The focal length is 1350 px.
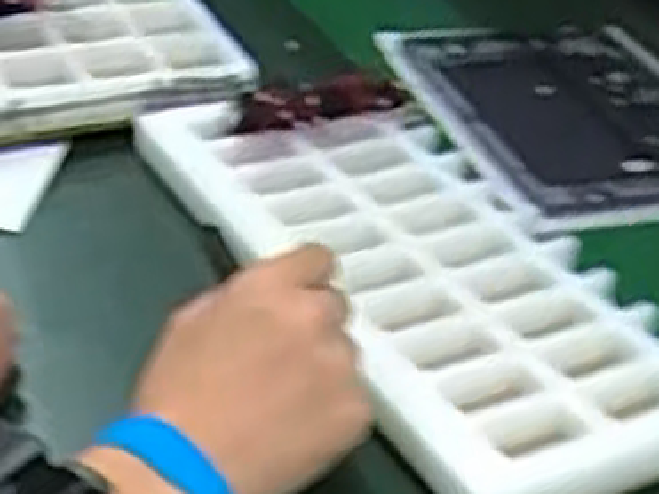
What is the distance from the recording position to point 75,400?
679mm

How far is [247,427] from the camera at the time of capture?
521 millimetres

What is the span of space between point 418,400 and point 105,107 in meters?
0.323

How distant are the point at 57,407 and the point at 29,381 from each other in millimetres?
38

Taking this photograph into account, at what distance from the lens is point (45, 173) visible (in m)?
0.783

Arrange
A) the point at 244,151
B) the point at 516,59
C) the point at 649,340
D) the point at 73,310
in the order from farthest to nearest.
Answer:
the point at 516,59, the point at 244,151, the point at 73,310, the point at 649,340

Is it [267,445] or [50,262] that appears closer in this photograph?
[267,445]

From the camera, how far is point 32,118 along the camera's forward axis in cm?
80.2

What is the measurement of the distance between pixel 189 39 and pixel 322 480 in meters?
0.415

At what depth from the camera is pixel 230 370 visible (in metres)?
0.521

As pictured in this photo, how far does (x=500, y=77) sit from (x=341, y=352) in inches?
18.51

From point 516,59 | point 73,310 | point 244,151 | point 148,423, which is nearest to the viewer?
point 148,423

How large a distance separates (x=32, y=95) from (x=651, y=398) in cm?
40.9

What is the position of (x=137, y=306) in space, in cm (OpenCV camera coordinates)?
(-9.8, 3.1, 70.3)

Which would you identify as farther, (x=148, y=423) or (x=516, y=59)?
(x=516, y=59)

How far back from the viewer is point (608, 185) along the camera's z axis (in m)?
0.810

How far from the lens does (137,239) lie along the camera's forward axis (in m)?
0.742

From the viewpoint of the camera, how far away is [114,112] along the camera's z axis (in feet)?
2.665

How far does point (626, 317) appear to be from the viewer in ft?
2.105

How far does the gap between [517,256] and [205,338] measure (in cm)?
21.7

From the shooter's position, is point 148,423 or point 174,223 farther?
point 174,223

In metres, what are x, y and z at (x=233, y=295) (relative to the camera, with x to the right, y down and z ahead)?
(-0.038, 0.020, 0.541)

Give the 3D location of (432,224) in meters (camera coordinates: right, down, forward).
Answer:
(0.055, -0.012, 0.717)
